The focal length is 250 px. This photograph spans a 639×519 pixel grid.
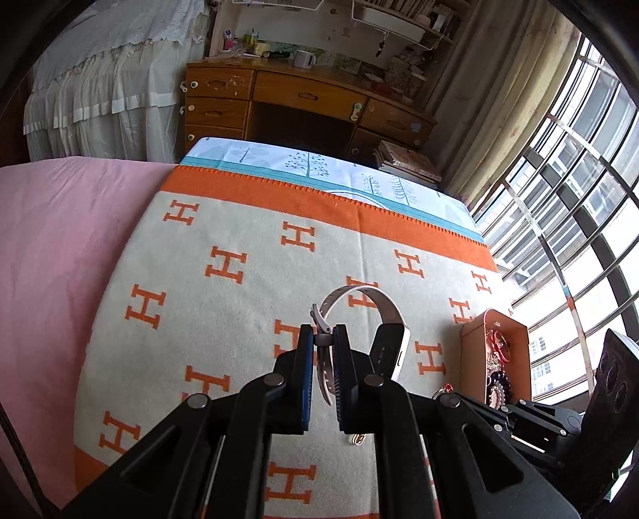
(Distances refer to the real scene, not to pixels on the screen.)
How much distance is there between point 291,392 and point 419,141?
1.229 m

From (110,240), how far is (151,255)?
25.5 cm

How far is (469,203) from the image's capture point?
0.725 metres

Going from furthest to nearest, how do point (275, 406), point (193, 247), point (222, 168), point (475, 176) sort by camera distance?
point (475, 176) > point (222, 168) > point (193, 247) > point (275, 406)

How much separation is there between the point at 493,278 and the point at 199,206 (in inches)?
21.65

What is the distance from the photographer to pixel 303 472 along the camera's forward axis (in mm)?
174

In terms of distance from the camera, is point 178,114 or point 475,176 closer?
point 475,176

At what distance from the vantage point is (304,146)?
1.155 metres

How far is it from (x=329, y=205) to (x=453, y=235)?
268 mm

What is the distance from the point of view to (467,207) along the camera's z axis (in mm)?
736

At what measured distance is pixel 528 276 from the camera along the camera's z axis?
57.00 inches

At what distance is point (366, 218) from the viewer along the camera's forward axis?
395 millimetres

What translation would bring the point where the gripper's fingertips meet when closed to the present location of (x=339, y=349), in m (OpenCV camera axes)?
(0.010, -0.001, -0.028)

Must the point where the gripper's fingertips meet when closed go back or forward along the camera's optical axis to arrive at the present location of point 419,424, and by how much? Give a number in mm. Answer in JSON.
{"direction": "back", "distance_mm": 65}

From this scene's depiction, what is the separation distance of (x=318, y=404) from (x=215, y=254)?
0.208 m

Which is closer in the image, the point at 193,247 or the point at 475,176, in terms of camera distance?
the point at 193,247

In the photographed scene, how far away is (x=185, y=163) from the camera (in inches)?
14.56

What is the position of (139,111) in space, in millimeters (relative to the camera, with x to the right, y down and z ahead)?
(-852, -760, 744)

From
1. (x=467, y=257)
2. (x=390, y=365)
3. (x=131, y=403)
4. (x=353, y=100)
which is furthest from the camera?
(x=353, y=100)

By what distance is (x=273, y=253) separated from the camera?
307 mm

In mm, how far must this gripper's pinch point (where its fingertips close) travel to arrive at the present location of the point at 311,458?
153

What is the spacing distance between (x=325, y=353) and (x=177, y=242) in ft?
0.833

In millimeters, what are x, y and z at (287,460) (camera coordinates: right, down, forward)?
(-28, 177, 179)

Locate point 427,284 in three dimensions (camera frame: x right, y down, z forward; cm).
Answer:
(16.6, 2.0, 34.9)

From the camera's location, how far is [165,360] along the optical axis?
0.200m

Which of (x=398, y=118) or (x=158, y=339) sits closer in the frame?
(x=158, y=339)

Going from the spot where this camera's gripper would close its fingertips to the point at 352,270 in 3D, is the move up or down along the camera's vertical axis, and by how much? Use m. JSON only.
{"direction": "up", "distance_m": 0.036}
